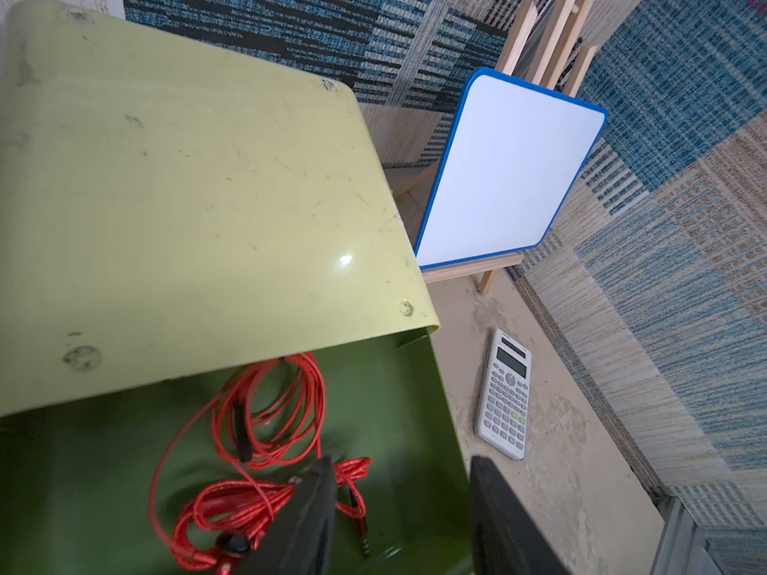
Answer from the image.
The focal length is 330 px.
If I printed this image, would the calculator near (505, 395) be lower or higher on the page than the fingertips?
higher
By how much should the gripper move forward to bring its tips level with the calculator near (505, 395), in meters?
0.30 m
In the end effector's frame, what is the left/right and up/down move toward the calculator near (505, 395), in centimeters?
right: 14 cm, down: 26 cm
